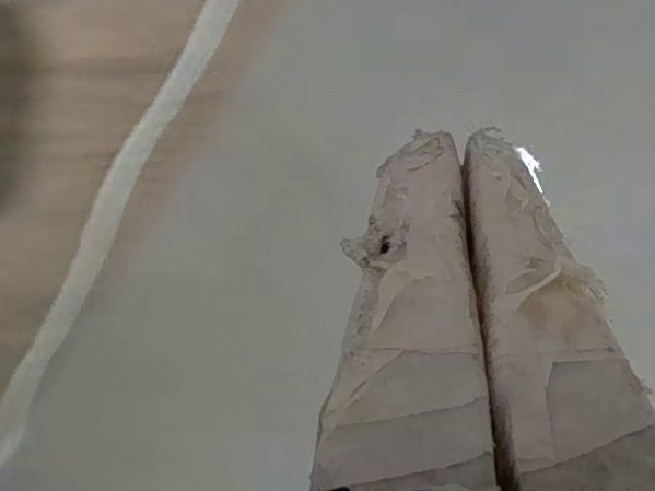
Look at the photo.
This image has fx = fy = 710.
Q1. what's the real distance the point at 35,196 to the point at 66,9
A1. 17.0 centimetres

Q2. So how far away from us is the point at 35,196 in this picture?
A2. 61.7 centimetres

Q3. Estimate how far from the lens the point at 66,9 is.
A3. 52.1 centimetres

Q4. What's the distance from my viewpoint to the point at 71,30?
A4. 53.3 centimetres

